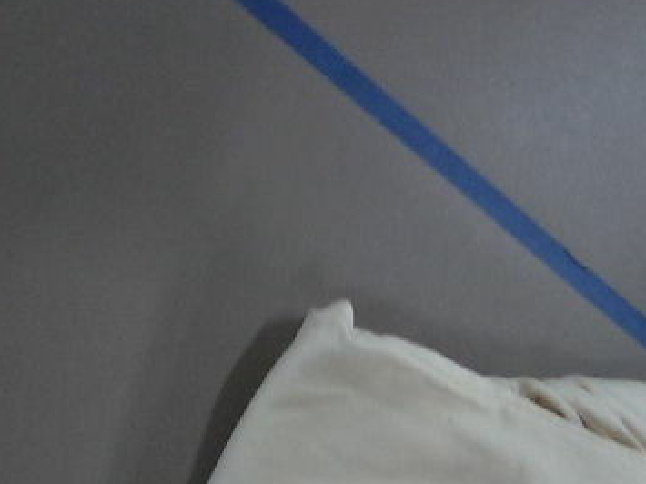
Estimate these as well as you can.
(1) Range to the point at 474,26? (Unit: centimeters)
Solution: Its depth is about 29.7cm.
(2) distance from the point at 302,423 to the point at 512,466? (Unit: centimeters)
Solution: That's roughly 6.9cm.
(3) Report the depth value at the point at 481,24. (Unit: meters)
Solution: The point at 481,24 sits about 0.298m away.
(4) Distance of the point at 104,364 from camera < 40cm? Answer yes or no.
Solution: yes
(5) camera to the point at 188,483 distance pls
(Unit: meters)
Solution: Looks like 0.256m.
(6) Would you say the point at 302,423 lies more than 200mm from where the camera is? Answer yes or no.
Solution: yes
